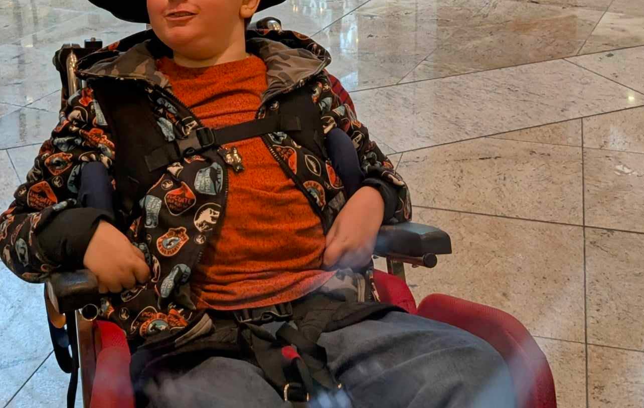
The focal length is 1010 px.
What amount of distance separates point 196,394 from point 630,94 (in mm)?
3471

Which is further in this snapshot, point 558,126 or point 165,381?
point 558,126

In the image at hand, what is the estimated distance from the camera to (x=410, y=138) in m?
4.06

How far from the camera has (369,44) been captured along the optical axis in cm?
531

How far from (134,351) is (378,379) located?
46cm

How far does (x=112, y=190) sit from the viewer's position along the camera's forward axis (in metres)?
1.92

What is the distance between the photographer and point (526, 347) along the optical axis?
1695 millimetres

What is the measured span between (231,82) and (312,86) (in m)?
0.17

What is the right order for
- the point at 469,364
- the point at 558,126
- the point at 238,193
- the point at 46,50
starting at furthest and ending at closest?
1. the point at 46,50
2. the point at 558,126
3. the point at 238,193
4. the point at 469,364

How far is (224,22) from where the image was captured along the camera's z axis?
202 cm

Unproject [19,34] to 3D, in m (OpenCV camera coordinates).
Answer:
(-1.64, -0.92, 5.50)

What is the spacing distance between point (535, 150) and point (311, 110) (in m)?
2.09

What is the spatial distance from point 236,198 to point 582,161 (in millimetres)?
2282

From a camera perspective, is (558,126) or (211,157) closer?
(211,157)

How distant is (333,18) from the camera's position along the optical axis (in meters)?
5.80

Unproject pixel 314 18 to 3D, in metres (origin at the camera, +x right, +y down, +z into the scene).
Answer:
(-0.04, -1.07, 5.80)

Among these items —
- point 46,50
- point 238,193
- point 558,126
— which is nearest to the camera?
point 238,193

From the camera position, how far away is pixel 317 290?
193 cm

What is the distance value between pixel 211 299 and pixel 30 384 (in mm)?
954

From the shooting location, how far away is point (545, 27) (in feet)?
18.6

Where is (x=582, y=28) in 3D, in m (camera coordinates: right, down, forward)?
(1.46, -0.98, 5.64)

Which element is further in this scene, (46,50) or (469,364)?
(46,50)

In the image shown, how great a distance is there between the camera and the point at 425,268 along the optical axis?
322 cm
